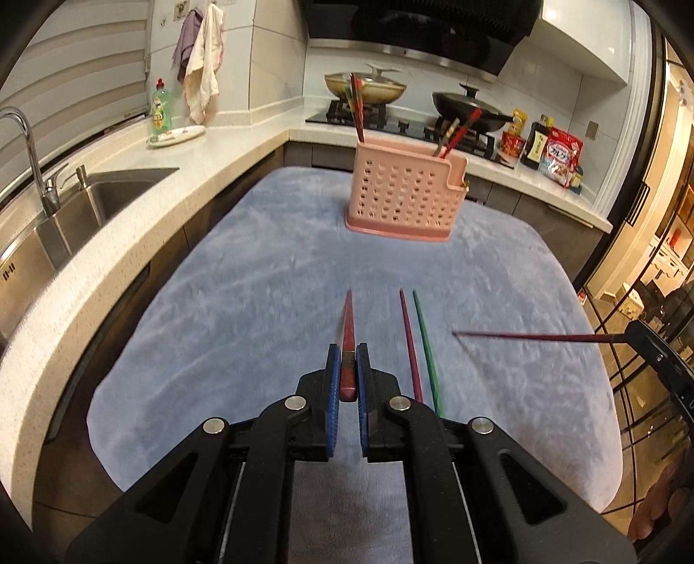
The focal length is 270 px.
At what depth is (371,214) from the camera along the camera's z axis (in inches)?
16.23

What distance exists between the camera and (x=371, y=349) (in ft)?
0.91

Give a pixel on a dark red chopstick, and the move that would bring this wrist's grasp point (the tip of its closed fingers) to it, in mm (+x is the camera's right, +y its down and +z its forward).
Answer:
(521, 336), offset (241, 42, 179)

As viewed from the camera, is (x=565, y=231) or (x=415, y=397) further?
(x=565, y=231)

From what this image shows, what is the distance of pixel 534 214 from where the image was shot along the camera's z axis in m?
0.77

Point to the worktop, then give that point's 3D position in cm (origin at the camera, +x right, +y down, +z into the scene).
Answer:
[260,304], at (-10.0, 2.6, 29.6)

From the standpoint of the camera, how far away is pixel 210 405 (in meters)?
0.20

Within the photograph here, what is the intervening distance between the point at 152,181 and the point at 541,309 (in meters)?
0.76

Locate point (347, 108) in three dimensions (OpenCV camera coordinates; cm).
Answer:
(0.0, -68.5, 89.9)

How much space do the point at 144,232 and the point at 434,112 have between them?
1.30m

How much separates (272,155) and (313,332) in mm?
569

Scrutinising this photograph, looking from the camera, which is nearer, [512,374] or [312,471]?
[312,471]

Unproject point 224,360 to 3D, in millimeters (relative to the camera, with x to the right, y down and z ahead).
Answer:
(-123, 78, 239)

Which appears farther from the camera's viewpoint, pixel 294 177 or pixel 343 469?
pixel 294 177

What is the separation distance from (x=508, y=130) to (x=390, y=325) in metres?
1.32

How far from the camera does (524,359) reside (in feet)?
0.93

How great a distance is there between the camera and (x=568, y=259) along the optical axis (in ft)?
2.79

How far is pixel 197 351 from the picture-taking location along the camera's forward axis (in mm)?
239

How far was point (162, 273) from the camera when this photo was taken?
1.108ft
